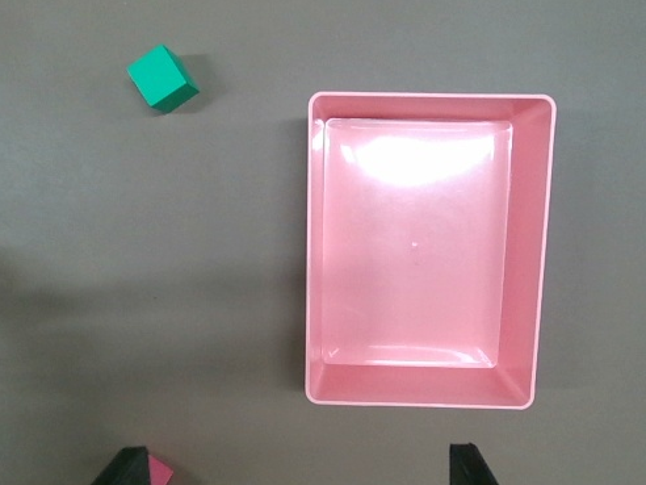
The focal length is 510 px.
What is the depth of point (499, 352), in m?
0.624
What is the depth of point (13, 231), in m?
0.628
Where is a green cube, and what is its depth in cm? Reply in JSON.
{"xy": [160, 75], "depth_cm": 54.7}
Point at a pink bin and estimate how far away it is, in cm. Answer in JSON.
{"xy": [428, 185], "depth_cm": 60.3}
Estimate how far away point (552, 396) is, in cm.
63.5
